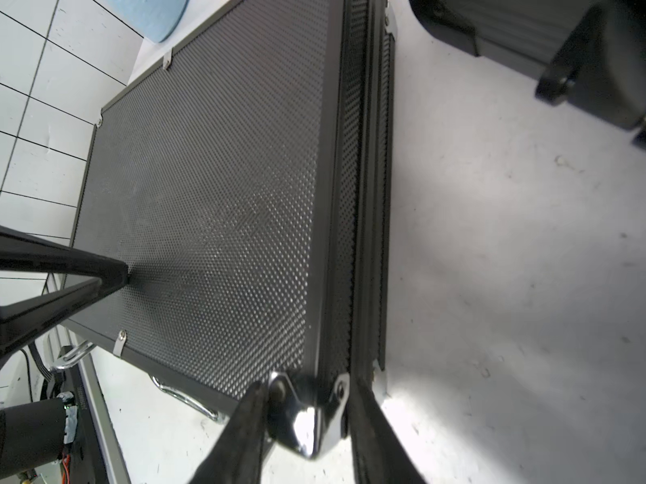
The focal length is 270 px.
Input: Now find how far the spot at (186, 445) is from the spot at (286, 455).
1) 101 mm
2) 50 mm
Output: 1) 101 mm
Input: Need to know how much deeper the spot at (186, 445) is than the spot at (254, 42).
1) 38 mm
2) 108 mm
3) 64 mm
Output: 3) 64 mm
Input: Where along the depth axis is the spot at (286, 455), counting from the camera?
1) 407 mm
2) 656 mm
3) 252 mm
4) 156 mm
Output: 4) 156 mm
